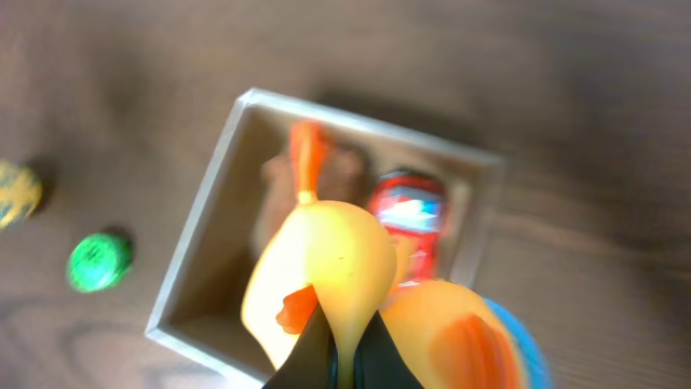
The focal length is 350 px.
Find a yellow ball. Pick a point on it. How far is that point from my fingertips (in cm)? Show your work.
Where the fingertips would meet: pixel (341, 321), depth ≈ 9.5 cm
Yellow ball: pixel (19, 184), depth ≈ 36.8 cm
Ahead = object depth - fingertip depth = 36.8 - 9.5 = 27.3 cm
Right of the fingertips ≈ -34.2 cm
Down from the fingertips ≈ -4.4 cm
Distance = sqrt(ahead^2 + right^2 + down^2) = sqrt(27.3^2 + (-34.2)^2 + (-4.4)^2) = 44.0 cm
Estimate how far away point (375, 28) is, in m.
0.36
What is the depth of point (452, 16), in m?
0.35
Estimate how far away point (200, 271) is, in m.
0.27
